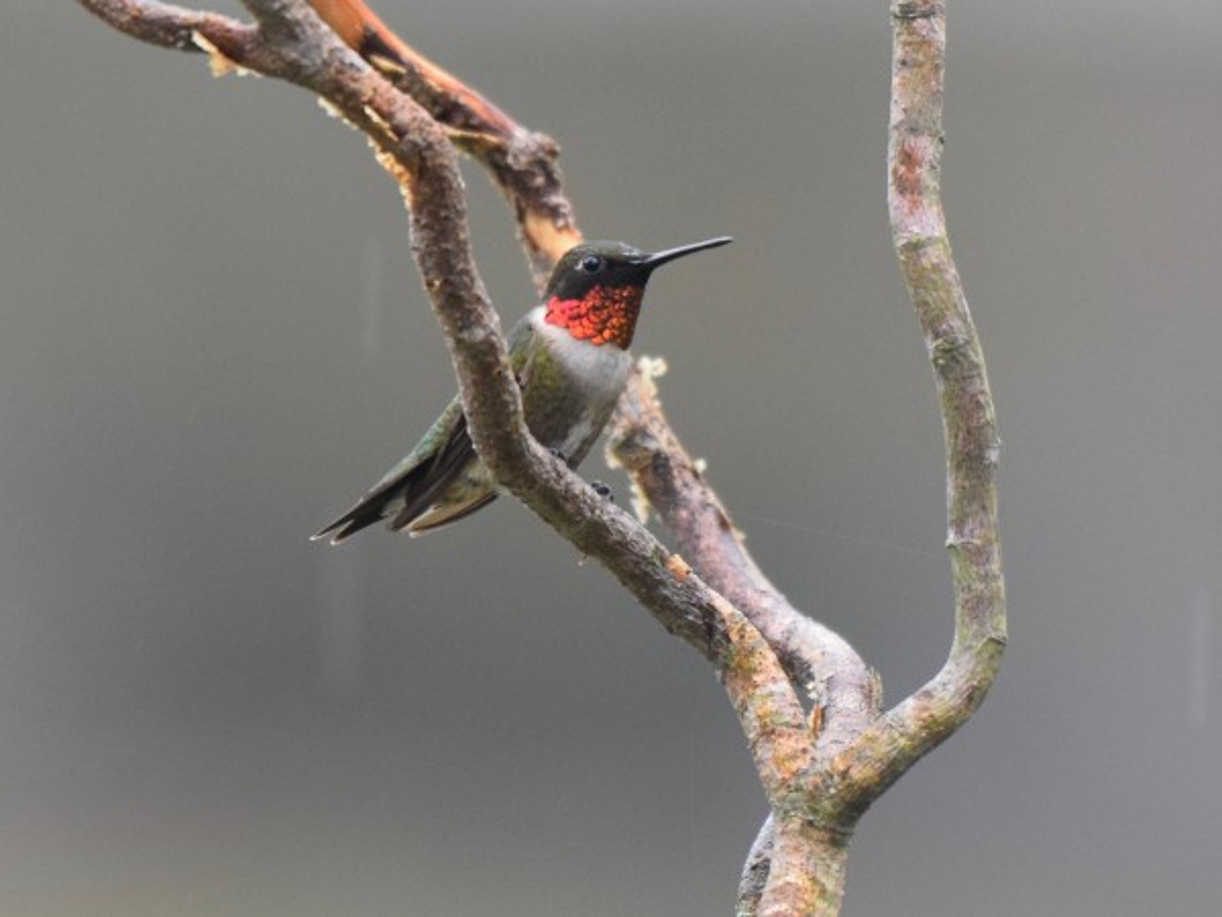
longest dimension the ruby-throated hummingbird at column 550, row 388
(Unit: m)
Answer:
0.079 meters, roughly.
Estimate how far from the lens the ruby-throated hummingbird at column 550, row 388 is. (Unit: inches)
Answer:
Estimated at 14.9 inches.
